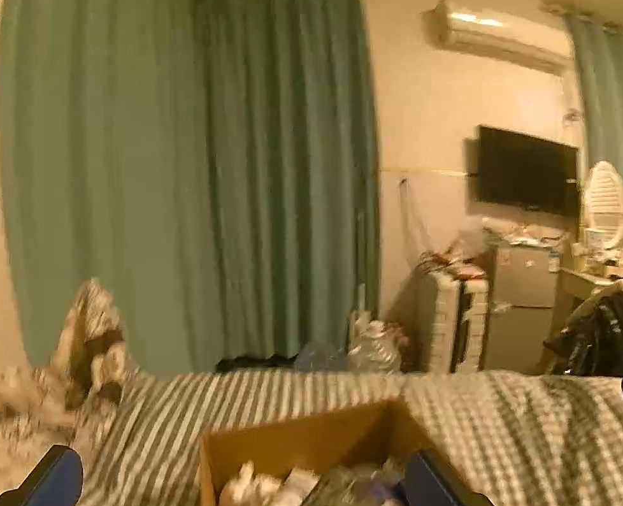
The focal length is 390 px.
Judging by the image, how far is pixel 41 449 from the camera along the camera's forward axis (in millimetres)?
323

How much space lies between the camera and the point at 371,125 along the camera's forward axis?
7.026 feet

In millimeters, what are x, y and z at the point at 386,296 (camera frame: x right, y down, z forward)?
(441, 237, 2252)

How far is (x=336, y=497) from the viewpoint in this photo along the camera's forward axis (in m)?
0.31

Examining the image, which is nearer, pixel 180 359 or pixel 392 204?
pixel 180 359

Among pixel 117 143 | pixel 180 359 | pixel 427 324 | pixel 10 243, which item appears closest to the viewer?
pixel 10 243

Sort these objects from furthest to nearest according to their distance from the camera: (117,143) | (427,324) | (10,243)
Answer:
(427,324), (117,143), (10,243)

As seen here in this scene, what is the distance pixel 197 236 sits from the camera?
1891 millimetres

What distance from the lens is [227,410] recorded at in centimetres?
53.5

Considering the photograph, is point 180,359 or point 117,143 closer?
point 117,143

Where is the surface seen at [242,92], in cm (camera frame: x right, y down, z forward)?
(-36.4, -97.0, 217.6)

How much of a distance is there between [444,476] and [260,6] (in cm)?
260.4

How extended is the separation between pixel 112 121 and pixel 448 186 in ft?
5.69

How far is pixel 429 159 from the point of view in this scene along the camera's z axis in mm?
2139

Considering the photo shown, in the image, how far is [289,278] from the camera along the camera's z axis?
225.9cm

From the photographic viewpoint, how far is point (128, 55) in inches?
45.56

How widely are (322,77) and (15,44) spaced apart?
5.902 feet

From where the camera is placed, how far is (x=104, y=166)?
103.4cm

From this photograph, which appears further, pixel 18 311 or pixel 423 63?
pixel 423 63

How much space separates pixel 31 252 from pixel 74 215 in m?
0.23

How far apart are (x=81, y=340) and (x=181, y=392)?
7.61 inches

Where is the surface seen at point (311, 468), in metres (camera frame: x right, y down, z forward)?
(0.007, 0.231, 0.381)

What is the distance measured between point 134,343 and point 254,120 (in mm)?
1495
